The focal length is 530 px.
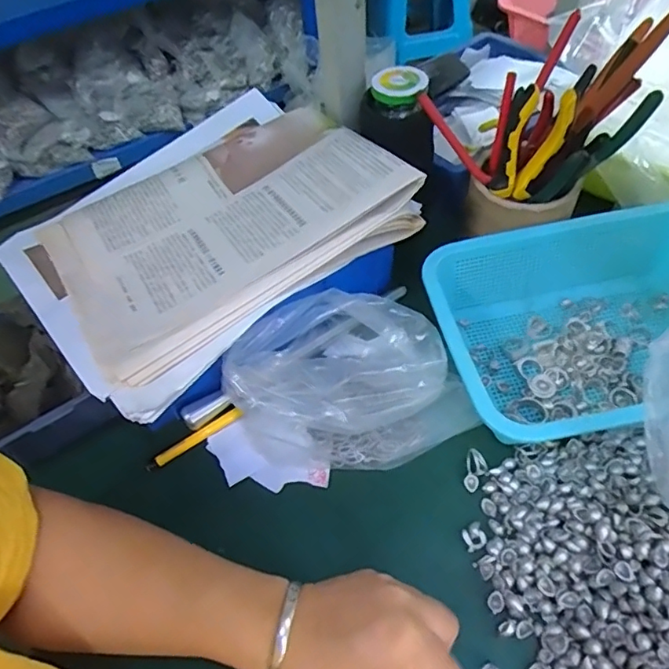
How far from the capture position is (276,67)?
1911 millimetres

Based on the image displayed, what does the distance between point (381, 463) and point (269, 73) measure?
1830mm

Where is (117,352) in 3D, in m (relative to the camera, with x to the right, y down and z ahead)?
(-0.160, 0.013, 0.393)

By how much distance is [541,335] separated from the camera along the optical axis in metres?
0.487

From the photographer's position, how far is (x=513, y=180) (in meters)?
0.467

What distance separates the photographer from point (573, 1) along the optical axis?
582 mm

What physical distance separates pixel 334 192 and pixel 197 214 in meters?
0.128

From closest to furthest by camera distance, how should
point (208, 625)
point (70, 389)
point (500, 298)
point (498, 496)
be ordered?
1. point (208, 625)
2. point (498, 496)
3. point (70, 389)
4. point (500, 298)

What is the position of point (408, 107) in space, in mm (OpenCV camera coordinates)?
(65, -199, 467)

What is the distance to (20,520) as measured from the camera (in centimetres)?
28.6

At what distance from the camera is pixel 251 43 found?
1.822 meters

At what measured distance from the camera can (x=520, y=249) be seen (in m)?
0.486

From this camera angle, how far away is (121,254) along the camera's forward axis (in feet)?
1.518

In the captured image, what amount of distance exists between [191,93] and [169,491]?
1822 millimetres

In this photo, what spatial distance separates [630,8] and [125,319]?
2.027ft

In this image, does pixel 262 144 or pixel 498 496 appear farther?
pixel 262 144

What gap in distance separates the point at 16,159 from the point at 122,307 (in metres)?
2.507

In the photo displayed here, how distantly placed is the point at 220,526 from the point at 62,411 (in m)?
0.158

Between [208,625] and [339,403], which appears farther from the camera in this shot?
[339,403]

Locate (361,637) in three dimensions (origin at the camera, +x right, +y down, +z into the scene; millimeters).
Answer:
(15, 165, 291)

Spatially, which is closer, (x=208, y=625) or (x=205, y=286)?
(x=208, y=625)

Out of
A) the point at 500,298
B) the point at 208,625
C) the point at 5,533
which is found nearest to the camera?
the point at 5,533

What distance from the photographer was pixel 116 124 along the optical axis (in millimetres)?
2178
